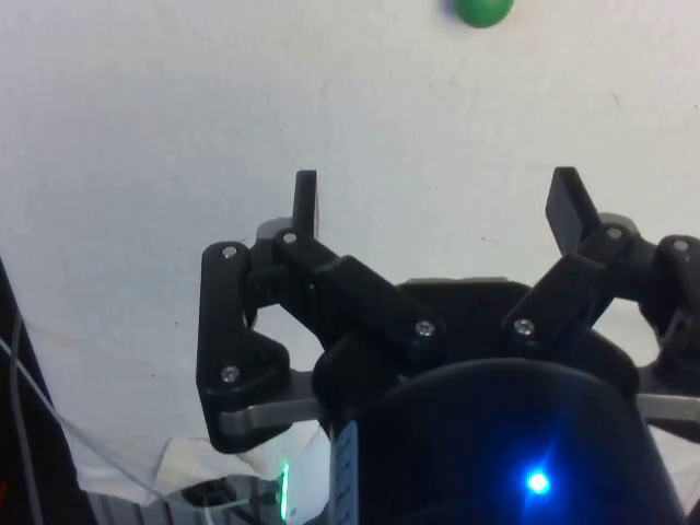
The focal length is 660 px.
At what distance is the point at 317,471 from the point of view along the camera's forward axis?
0.826 metres

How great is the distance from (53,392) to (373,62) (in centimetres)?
52.8

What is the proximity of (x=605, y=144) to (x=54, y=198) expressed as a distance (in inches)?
18.87

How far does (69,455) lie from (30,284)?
28.8cm

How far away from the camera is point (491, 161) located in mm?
569

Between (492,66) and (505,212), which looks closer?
(492,66)

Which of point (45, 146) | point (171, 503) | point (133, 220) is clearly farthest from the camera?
point (171, 503)

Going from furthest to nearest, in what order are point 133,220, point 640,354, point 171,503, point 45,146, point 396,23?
point 171,503 > point 640,354 > point 133,220 > point 45,146 > point 396,23

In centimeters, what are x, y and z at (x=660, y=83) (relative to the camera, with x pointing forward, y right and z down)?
(52.5, 24.1, -14.9)

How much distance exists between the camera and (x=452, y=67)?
51.7cm

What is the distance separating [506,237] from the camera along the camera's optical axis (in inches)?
24.43

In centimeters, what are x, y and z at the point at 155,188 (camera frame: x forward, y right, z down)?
(58.9, -17.3, -7.6)

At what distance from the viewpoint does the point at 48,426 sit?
800 millimetres

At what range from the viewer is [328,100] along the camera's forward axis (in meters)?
0.535

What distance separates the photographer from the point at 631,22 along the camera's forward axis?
49.5 centimetres

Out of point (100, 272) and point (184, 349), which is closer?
point (100, 272)

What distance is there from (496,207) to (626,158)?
0.114 m

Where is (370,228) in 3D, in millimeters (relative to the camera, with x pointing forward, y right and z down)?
(614, 17, -43)

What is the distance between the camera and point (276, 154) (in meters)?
0.566

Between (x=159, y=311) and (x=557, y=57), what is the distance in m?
0.443

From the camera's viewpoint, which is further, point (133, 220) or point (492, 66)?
point (133, 220)

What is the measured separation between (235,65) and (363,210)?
0.550ft

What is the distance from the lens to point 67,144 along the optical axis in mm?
561
